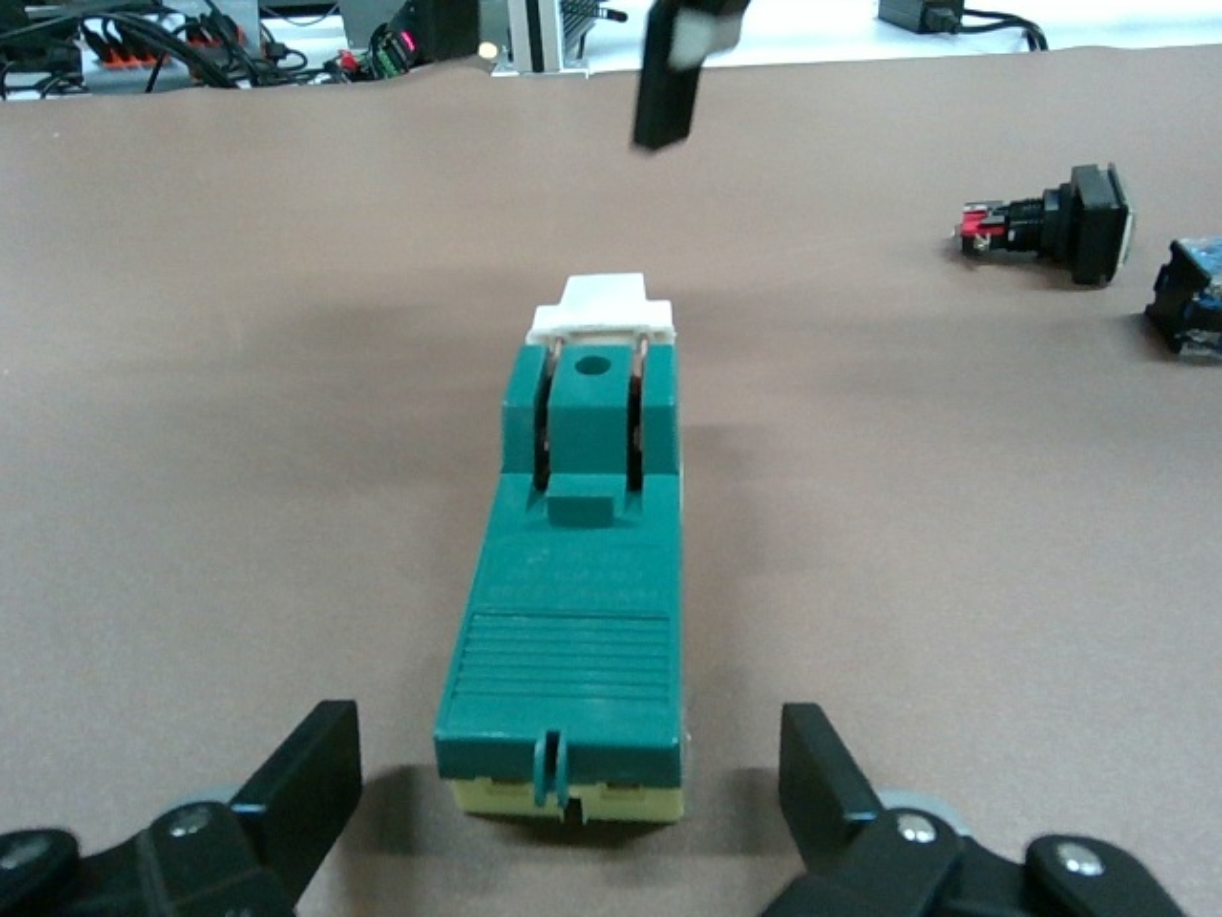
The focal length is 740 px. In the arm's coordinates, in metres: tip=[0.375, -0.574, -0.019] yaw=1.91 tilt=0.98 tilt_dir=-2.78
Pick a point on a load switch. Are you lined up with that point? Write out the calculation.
Load switch: pixel (573, 612)
Where the gripper would land if lowered vertically: (570, 746)
Gap right in the image ~ 0.004 m
Gap up in the image ~ 0.004 m
Image right, in the arm's axes = (cos(yaw), sin(yaw)) = (cos(1.91), sin(1.91)) = (-0.333, 0.943)
Image up, in the arm's axes = (-sin(yaw), cos(yaw)) = (-0.943, -0.333)
Move = gap right * image right + gap up * image up = 0.004 * (-0.333, 0.943) + 0.004 * (-0.943, -0.333) = (-0.005, 0.002) m
Target = tip + move = (0.375, -0.574) + (-0.005, 0.002) = (0.370, -0.572) m
Distance to move = sqrt((-0.005)**2 + 0.002**2) = 0.005 m
Lined up (within 0.02 m)? 0.005 < 0.02, so yes
